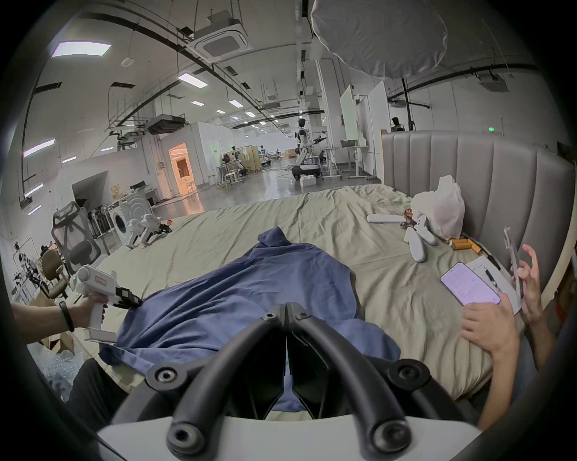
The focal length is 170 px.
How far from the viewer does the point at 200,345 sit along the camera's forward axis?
26.1cm

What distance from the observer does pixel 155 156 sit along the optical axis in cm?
562.8

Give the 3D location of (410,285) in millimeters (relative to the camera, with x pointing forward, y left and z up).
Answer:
(310, -277, -124)

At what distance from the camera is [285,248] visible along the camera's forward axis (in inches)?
20.46

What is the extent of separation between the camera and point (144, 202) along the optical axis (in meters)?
2.186

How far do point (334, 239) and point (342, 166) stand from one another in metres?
5.384

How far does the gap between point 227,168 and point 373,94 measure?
5520 millimetres

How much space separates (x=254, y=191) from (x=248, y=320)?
13.474 feet

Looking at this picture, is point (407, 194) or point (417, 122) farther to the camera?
point (417, 122)

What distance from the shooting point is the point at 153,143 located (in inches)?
213.47

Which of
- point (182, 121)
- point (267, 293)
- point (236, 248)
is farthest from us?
point (182, 121)

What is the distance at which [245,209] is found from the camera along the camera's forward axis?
3.354 ft

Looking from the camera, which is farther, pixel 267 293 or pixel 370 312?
pixel 267 293

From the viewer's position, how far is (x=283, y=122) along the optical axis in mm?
6414

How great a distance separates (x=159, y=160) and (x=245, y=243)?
8467 mm

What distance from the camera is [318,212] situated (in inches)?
30.29

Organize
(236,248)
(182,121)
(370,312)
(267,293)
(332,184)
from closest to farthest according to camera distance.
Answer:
1. (370,312)
2. (267,293)
3. (236,248)
4. (332,184)
5. (182,121)

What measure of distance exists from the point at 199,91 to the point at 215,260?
8.253 meters

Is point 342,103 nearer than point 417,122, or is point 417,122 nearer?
point 342,103

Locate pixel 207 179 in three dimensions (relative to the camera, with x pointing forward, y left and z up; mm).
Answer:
(6591, 3460, 2182)

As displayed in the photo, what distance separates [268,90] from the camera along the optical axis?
6063 mm

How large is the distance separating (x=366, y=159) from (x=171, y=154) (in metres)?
7.871

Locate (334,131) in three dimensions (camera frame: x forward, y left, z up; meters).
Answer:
(4.979, -1.541, 3.342)
